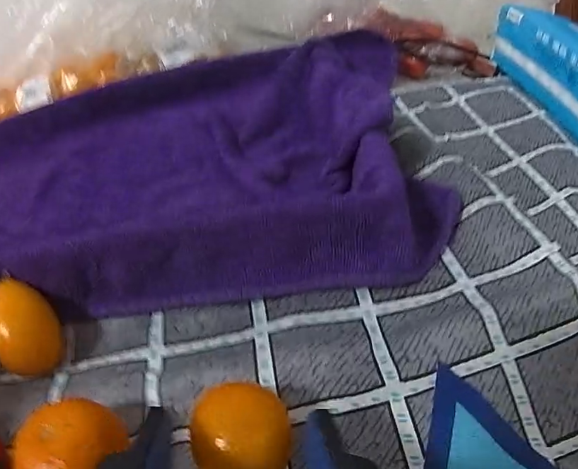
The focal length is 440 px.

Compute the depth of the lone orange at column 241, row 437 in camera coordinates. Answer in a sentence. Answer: The image puts the lone orange at column 241, row 437 at a depth of 10.4cm.
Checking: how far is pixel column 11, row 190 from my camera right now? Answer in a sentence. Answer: The scene depth at pixel column 11, row 190 is 27.4cm.
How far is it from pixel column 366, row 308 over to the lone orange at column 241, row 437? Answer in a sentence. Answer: The distance of pixel column 366, row 308 from the lone orange at column 241, row 437 is about 7.8cm.
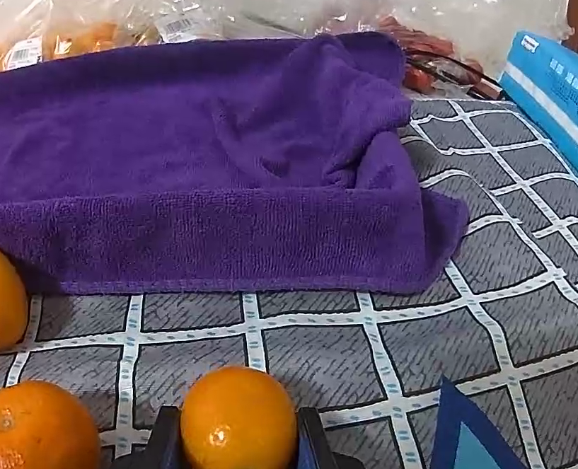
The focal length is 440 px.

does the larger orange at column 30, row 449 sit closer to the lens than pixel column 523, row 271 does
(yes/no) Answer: Yes.
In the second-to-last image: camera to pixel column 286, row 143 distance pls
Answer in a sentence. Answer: From the lens, pixel column 286, row 143 is about 25.5cm away.
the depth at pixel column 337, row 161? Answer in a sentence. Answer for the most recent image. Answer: Pixel column 337, row 161 is at a depth of 20.4cm.
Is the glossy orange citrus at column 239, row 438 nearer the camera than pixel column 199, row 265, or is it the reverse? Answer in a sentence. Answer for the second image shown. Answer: Weighing the glossy orange citrus at column 239, row 438 against pixel column 199, row 265 for camera distance, the nearer is the glossy orange citrus at column 239, row 438.
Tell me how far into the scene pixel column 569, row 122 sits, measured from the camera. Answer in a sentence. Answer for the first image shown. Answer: The range from the camera to pixel column 569, row 122 is 24.0cm.
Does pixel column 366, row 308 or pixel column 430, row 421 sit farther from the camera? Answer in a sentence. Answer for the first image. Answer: Checking pixel column 366, row 308 against pixel column 430, row 421, the farther from the camera turns out to be pixel column 366, row 308.
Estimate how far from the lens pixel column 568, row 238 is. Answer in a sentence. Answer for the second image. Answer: The distance between the lens and pixel column 568, row 238 is 18.7cm.
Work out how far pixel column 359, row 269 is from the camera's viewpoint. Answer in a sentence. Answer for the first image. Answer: Pixel column 359, row 269 is at a depth of 16.8cm.
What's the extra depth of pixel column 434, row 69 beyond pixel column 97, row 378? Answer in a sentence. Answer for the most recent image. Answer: Measured from the camera, pixel column 434, row 69 sits behind pixel column 97, row 378 by 20.8cm.
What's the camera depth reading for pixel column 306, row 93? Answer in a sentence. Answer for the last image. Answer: Pixel column 306, row 93 appears at a camera distance of 26.4cm.
